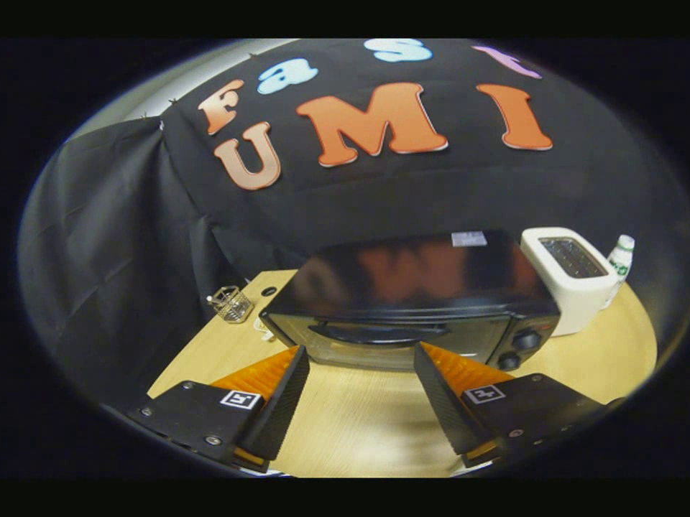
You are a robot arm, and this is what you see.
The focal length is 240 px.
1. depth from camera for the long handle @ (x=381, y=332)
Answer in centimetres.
24.9 centimetres
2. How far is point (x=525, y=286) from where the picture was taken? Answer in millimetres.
211 millimetres
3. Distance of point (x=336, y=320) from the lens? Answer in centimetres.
27.1 centimetres
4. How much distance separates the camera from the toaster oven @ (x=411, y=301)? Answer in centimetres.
26.0 centimetres
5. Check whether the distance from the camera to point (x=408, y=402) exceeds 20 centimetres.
Yes
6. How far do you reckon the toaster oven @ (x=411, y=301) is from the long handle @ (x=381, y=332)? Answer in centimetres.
5.4 centimetres
